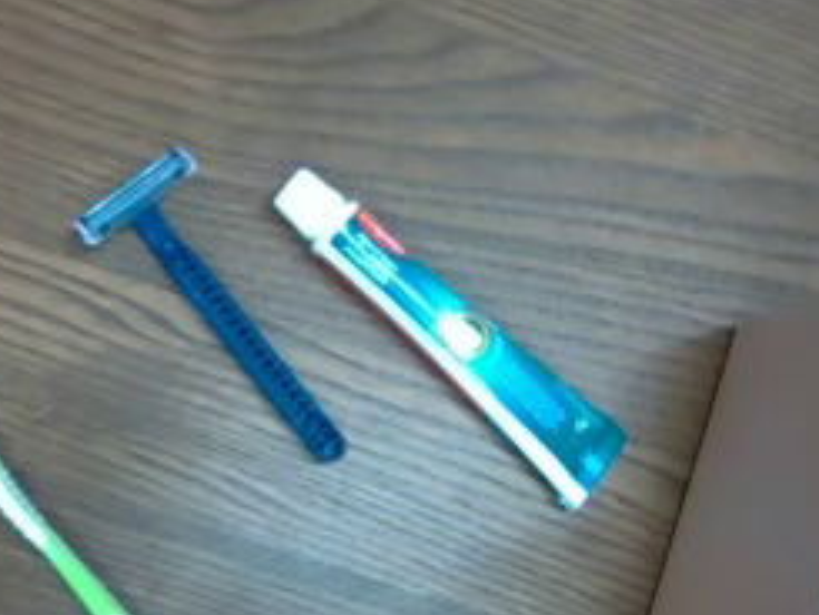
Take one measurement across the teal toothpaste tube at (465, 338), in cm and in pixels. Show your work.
Actual size ≈ 14.4 cm
Edges: (299, 172), (604, 477)
Size in the image = √((604 - 299)² + (477 - 172)²) = 431 px
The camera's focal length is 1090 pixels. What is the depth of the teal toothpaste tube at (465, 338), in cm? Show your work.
Depth = focal length × actual size / size in the image = 1090 × 14.4 / 431 = 36.4 cm
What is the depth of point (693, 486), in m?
0.37
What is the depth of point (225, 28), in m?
0.37
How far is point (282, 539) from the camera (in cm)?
36.4
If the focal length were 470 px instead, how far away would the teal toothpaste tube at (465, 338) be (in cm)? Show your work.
Depth = focal length × actual size / size in the image = 470 × 14.4 / 431 = 15.7 cm
